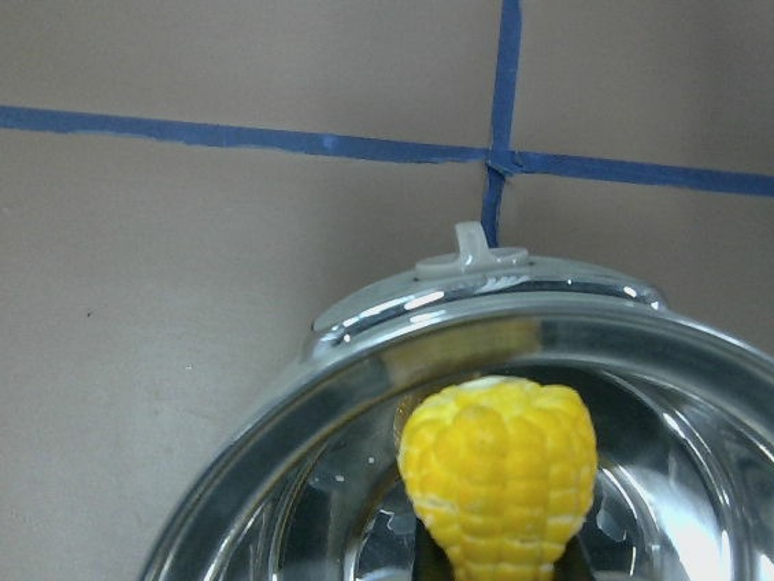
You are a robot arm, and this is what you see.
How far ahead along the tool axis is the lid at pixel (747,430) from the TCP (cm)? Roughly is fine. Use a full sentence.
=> The gripper's remaining advance to be level with the lid at pixel (747,430) is 3 cm.
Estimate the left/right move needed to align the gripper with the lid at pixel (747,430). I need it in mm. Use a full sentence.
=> The side offset from the fingertips to the lid at pixel (747,430) works out to 79 mm to the right.
